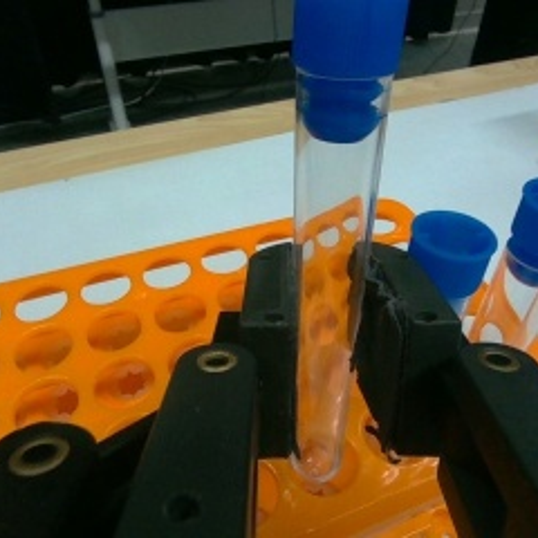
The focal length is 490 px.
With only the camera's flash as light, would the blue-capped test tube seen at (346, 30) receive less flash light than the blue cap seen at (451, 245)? no
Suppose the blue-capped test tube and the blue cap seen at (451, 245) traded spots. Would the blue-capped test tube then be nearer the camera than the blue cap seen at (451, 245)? no
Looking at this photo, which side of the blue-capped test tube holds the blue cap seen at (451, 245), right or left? right
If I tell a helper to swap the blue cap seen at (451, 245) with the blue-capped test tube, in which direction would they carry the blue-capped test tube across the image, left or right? right
